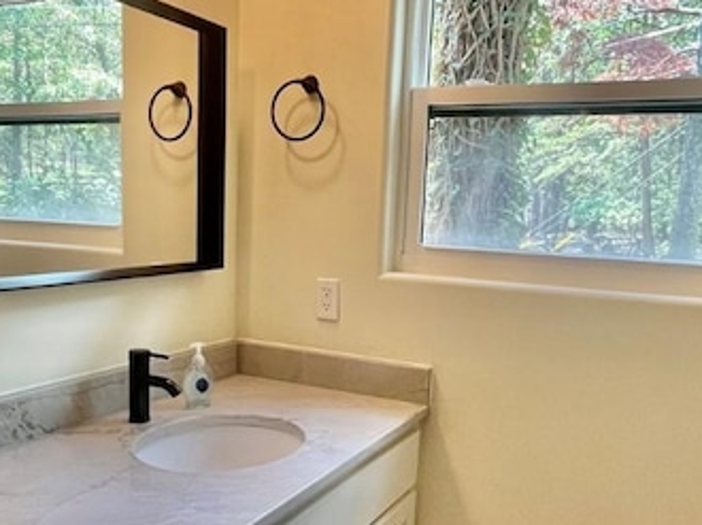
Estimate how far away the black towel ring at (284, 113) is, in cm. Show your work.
Opposite edges: (297, 76), (297, 147)
Actual span ≈ 18.3 cm
Span in pixels = 147 - 76 = 71 px
Focal length ≈ 710 px
Depth = focal length × actual span / span in pixels = 710 × 18.3 / 71 = 183.0 cm
